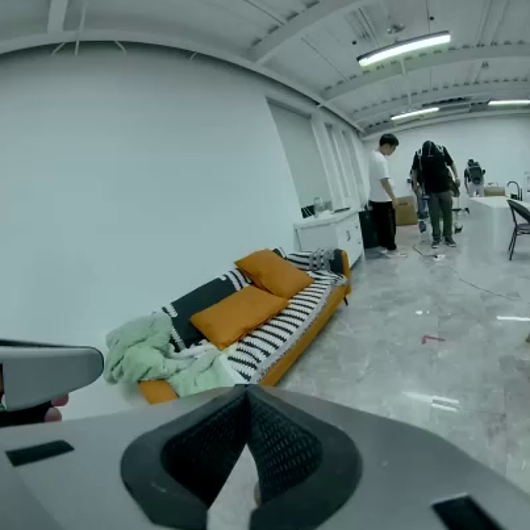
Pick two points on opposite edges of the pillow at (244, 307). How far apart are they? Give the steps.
True span ≈ 48.4 cm
Opposite edges: (204, 335), (268, 292)
Span in the image = √((268 - 204)² + (335 - 292)²) = 77 px
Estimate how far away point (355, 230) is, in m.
2.339
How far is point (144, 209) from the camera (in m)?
1.114
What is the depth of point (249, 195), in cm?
169.9
